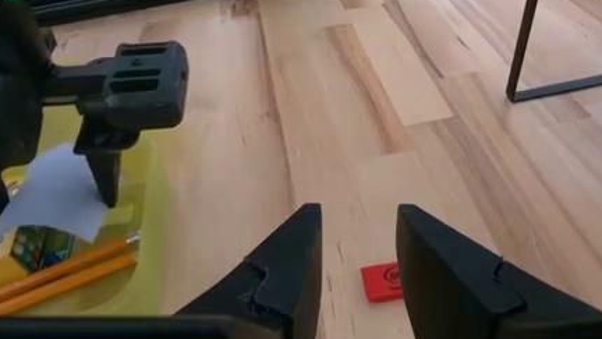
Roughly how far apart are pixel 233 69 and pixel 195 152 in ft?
0.38

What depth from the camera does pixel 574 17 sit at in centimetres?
42.6

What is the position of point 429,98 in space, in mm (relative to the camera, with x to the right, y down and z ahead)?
(107, -59, 369)

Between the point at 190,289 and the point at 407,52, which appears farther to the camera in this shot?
the point at 407,52

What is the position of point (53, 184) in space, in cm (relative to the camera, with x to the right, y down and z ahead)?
(-15.3, 0.9, 28.8)

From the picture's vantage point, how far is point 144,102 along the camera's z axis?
0.686 ft

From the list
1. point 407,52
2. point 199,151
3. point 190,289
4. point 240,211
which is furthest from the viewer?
point 407,52

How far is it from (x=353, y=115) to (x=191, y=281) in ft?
0.58

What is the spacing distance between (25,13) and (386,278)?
0.22 m

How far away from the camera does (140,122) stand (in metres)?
0.21

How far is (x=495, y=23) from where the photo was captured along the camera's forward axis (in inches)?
17.18

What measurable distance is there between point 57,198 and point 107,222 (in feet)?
0.15

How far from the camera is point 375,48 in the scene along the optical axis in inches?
17.02

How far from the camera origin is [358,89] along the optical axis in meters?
0.39

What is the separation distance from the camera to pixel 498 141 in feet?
1.07

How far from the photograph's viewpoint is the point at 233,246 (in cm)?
29.5

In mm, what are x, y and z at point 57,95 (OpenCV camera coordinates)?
(-120, -37, 227)

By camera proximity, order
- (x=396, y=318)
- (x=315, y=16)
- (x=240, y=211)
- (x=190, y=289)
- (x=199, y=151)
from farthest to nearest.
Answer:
(x=315, y=16)
(x=199, y=151)
(x=240, y=211)
(x=190, y=289)
(x=396, y=318)

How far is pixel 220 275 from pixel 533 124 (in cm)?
24.8

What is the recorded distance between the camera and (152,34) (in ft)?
1.68

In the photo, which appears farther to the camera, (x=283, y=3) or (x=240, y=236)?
(x=283, y=3)

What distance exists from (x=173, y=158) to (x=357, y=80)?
17.1cm

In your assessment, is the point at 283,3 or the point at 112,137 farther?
the point at 283,3
